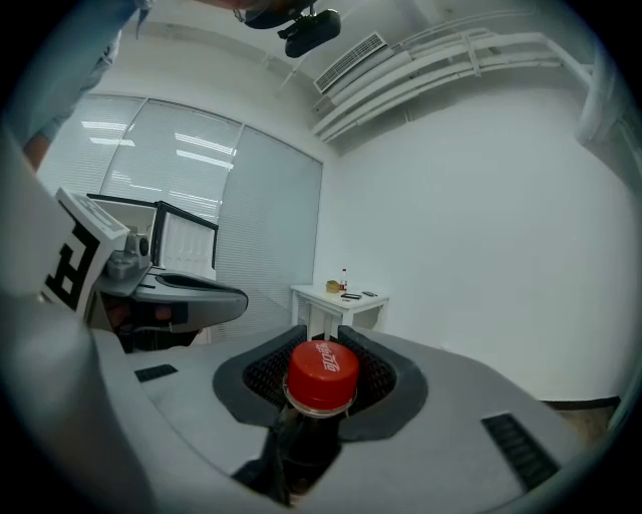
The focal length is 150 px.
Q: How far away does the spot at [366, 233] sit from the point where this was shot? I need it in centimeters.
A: ~157.7 centimeters
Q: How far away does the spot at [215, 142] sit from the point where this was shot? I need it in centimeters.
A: ~100.9 centimeters
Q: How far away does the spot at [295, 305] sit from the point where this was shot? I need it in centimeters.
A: ~153.2 centimeters
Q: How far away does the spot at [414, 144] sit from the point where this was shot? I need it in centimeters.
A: ~119.7 centimeters
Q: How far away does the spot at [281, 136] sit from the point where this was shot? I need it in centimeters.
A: ~142.8 centimeters
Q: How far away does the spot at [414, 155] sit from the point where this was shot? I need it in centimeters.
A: ~120.6 centimeters
